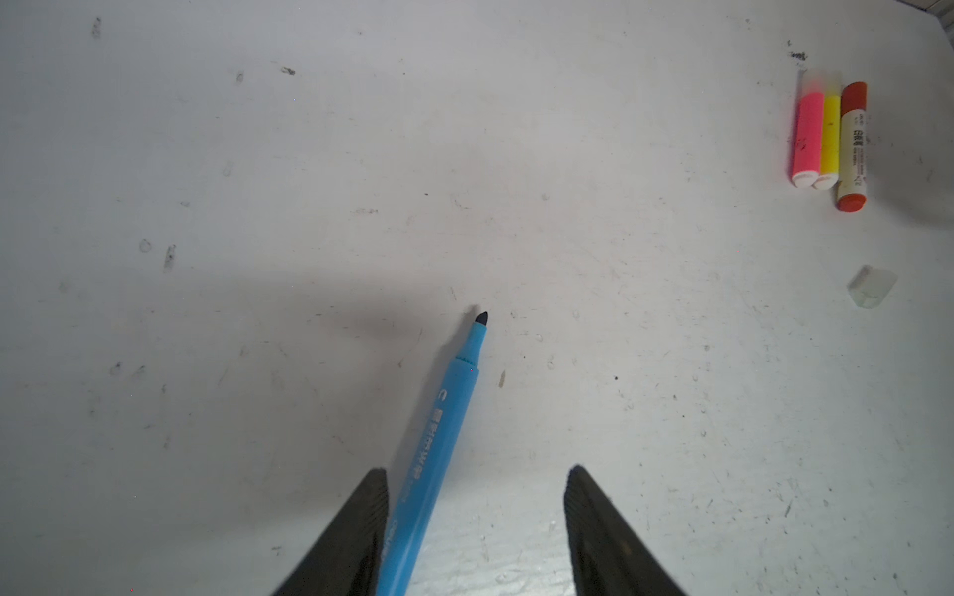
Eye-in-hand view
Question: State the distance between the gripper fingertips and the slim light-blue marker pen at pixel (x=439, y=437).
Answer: 5.2 cm

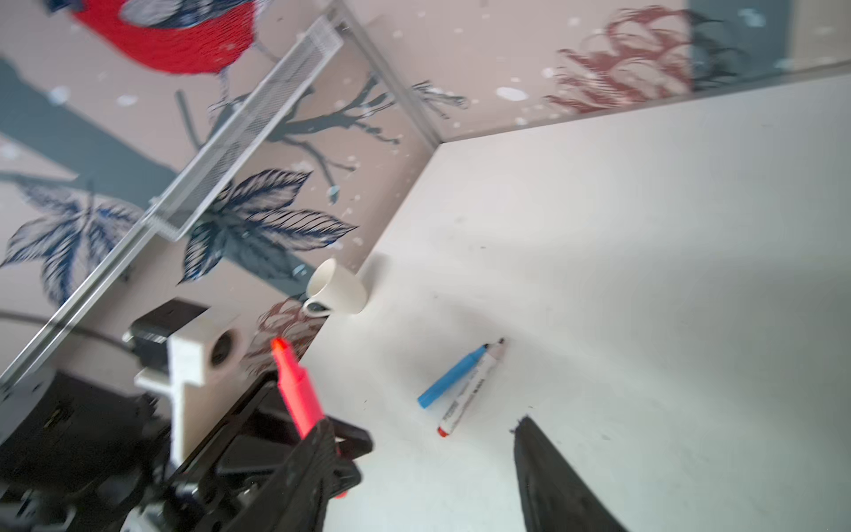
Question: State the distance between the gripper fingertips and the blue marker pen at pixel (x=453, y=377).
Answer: 30.7 cm

